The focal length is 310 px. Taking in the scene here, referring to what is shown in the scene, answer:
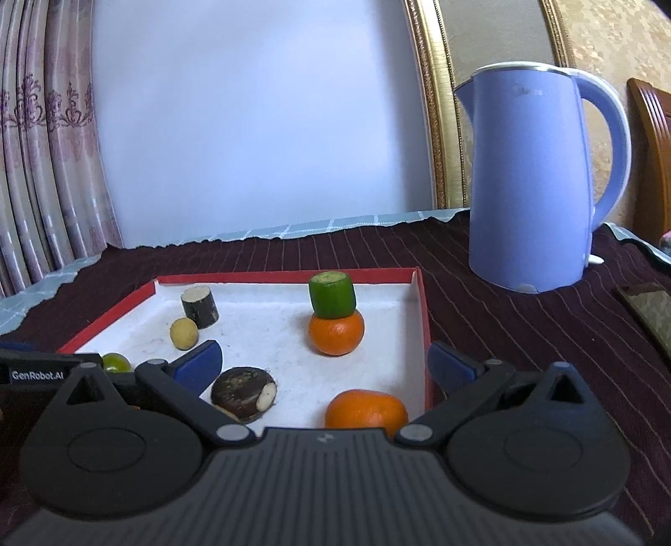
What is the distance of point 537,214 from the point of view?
24.0 cm

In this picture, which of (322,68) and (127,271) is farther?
(322,68)

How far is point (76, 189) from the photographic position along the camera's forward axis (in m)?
0.912

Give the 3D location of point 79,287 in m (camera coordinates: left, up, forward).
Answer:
(0.493, -0.039, 0.482)

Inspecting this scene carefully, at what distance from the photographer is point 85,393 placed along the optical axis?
0.065m

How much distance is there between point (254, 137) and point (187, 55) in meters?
0.392

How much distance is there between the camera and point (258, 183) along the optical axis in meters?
0.881

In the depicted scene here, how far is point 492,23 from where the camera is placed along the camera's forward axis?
1.557 ft

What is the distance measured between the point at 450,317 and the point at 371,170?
616mm

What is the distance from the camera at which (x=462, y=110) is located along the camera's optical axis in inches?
22.75

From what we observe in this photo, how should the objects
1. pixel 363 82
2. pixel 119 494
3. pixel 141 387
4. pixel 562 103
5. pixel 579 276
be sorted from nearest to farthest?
pixel 119 494 → pixel 141 387 → pixel 562 103 → pixel 579 276 → pixel 363 82

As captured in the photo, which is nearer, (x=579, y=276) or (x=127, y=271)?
(x=579, y=276)

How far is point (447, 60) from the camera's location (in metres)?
0.538

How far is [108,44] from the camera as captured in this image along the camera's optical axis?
776 millimetres

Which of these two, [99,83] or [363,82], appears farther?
[99,83]

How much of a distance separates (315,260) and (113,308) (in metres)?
0.267

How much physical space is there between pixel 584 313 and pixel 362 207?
0.680 metres

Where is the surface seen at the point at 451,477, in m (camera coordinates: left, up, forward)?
(-0.022, -0.037, 0.043)

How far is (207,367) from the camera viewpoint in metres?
0.112

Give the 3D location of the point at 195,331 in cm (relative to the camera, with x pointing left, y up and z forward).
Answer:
(11.9, -5.8, 26.2)

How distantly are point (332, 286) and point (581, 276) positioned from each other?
0.911 ft

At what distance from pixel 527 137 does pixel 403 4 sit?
0.575 m

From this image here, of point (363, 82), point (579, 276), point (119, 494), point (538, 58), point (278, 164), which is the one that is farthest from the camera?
point (278, 164)
